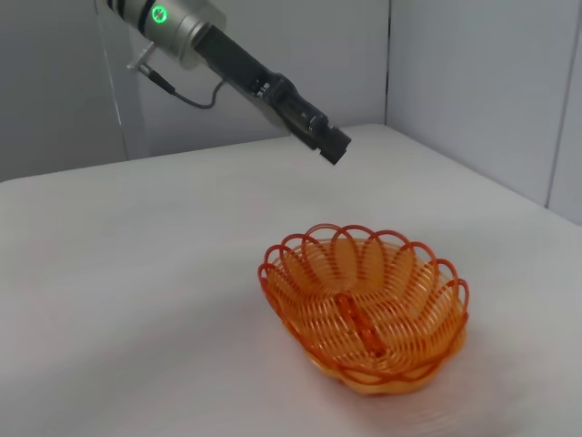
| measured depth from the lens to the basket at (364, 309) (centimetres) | 43 |
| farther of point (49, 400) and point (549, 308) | point (549, 308) |
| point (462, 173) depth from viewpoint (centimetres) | 71 |
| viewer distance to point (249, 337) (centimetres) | 42 |
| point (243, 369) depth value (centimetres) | 39 |
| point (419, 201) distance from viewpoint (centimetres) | 63 |
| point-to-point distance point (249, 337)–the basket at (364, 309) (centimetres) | 9 |
